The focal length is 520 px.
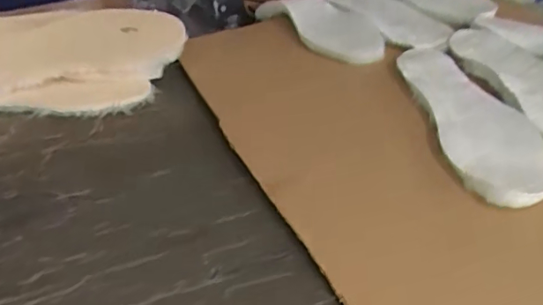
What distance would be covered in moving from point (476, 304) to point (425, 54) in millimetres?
358

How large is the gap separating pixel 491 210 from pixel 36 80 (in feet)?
1.733

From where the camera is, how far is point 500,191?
0.460 meters

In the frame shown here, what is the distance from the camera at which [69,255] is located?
0.457 m

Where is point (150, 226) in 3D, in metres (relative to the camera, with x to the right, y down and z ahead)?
(-0.111, 0.068, 0.488)

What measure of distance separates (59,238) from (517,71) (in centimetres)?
51.9

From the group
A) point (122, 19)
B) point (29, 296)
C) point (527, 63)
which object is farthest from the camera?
point (122, 19)

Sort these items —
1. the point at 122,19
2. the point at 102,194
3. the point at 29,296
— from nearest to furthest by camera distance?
the point at 29,296
the point at 102,194
the point at 122,19

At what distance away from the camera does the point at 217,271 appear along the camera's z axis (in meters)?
0.438

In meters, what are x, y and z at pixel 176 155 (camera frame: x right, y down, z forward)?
(-0.103, 0.003, 0.576)

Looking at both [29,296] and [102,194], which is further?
[102,194]

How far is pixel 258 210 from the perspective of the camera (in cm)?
50.2

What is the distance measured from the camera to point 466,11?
0.751m

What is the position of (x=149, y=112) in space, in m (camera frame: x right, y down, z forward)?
(-0.150, -0.050, 0.649)

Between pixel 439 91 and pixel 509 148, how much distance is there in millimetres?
121

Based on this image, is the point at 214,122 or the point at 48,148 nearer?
the point at 48,148

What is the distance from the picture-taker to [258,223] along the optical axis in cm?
49.0

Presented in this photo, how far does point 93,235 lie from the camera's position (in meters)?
0.477

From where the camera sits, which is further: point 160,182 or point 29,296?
point 160,182

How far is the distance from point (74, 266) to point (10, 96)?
0.265 m

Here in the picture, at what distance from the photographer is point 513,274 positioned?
16.03 inches

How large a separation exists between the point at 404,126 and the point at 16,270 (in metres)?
0.399

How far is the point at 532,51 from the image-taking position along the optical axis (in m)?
0.632
